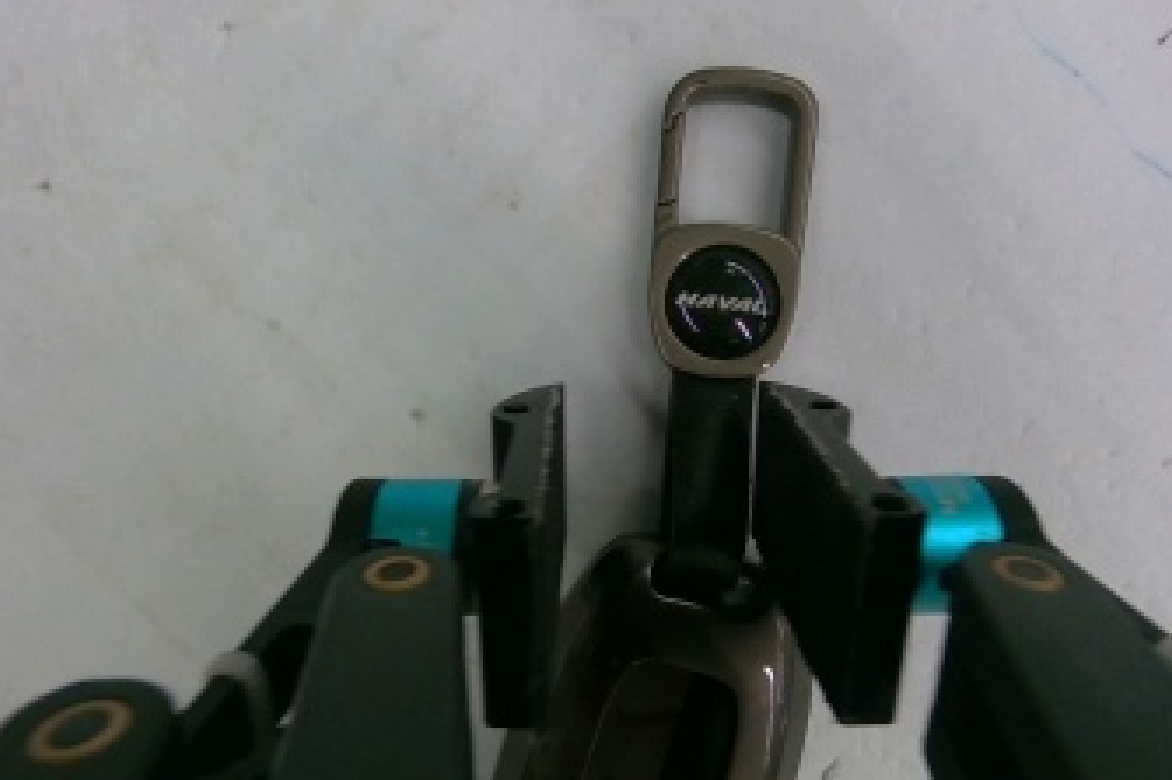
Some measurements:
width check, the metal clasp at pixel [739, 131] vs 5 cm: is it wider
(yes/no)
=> No.
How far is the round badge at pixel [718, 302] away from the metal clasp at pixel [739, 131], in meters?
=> 0.031
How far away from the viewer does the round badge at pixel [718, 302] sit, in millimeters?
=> 93
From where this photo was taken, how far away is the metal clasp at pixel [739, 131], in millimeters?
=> 108
